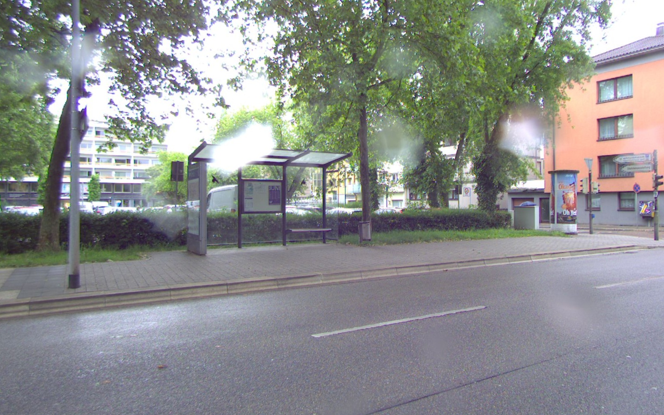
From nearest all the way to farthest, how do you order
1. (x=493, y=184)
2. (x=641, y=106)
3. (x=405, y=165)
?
(x=493, y=184) → (x=405, y=165) → (x=641, y=106)

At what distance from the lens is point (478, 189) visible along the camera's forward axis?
2201 cm

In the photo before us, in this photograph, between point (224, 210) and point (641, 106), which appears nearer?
point (224, 210)

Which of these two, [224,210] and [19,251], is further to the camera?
[224,210]

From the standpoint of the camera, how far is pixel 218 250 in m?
11.1

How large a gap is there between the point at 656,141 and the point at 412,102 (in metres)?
22.5

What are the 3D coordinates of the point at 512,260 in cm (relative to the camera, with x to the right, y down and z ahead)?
(486, 137, 1159)

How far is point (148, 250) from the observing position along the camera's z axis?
11.1m

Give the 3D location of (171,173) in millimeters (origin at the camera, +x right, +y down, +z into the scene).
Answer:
(-5452, -1111, 14146)

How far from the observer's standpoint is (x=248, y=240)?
14.8 meters

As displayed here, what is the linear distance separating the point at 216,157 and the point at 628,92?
31804 mm

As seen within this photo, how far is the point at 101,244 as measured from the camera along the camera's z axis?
12401mm

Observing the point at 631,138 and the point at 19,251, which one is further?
the point at 631,138

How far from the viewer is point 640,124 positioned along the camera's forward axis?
100 ft

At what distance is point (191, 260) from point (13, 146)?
53.1m

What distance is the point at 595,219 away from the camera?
33408mm

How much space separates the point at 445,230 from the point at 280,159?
24.2 ft

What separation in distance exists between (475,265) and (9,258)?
10.6 metres

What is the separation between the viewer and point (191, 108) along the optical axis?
1388cm

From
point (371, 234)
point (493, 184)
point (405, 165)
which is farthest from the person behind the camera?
point (405, 165)

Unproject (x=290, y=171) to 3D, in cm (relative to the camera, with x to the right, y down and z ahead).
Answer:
(-460, -386, 4640)

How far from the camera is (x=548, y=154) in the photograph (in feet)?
118

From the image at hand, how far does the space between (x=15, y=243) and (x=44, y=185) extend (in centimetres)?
193
